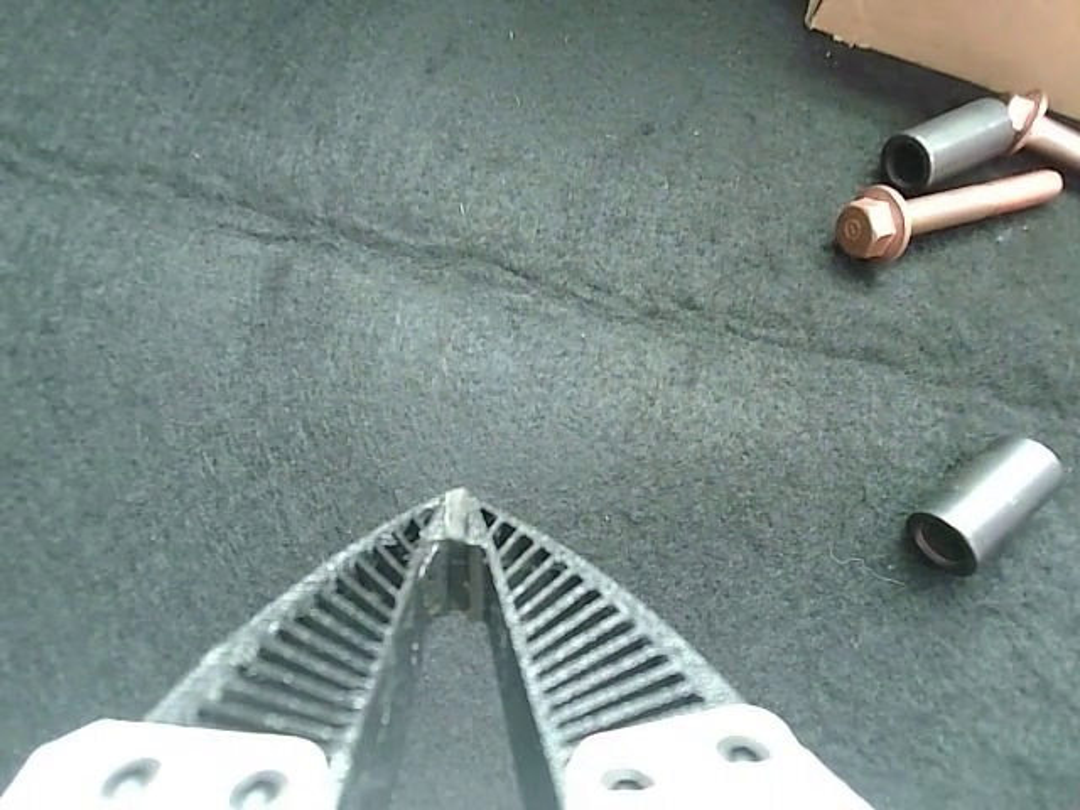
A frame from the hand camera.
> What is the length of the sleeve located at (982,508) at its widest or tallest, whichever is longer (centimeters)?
3.7 centimeters
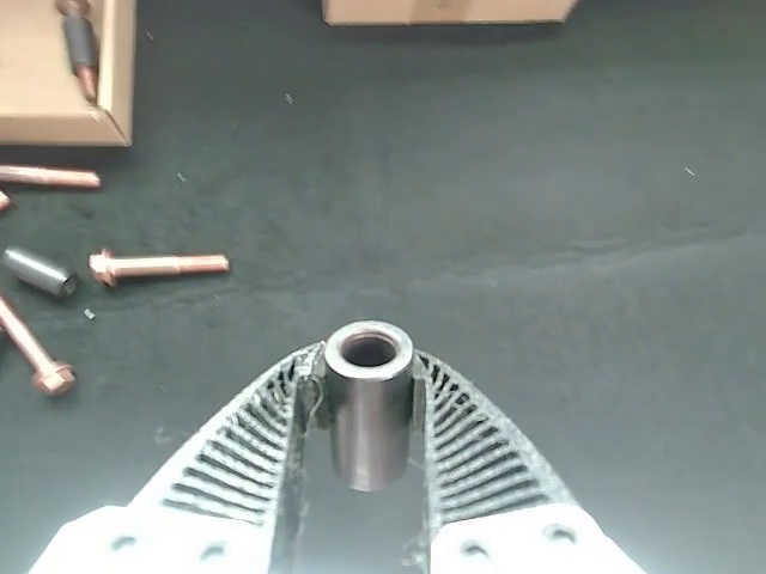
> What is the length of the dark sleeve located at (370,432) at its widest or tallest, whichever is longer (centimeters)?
4.4 centimeters
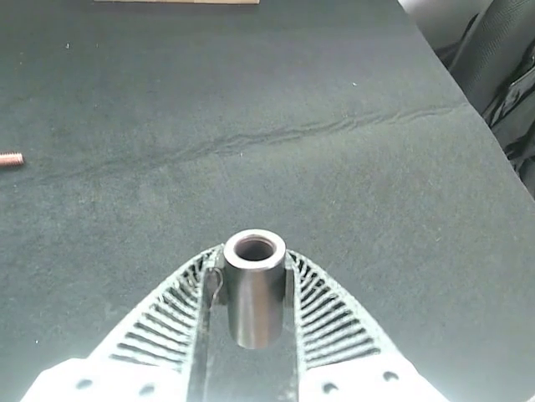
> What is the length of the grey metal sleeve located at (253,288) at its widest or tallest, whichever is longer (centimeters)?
4.3 centimeters
